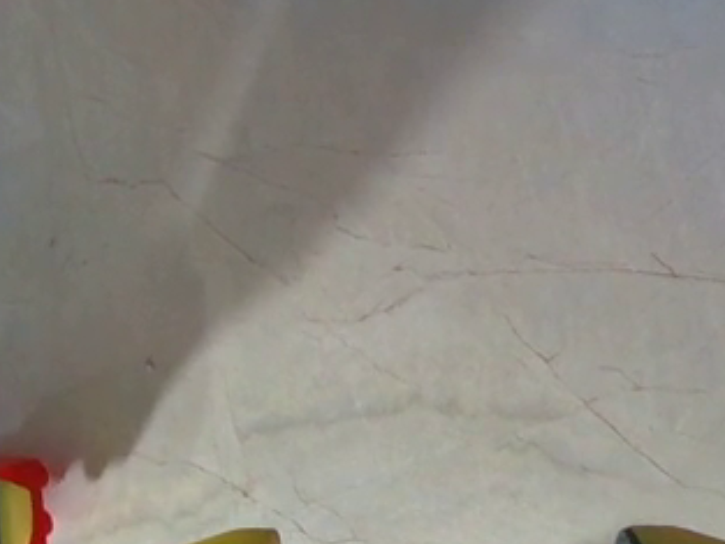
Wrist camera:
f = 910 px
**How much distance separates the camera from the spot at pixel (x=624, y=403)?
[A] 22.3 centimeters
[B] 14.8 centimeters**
A

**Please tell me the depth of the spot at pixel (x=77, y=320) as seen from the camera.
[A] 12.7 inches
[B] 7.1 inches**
A

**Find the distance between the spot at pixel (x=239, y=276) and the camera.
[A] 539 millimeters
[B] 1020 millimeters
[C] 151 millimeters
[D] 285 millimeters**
D

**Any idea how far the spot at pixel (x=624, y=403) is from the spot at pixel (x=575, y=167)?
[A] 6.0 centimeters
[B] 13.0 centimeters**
A

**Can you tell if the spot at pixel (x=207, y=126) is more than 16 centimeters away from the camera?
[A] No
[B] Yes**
B

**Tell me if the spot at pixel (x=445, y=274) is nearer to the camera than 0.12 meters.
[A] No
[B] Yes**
A

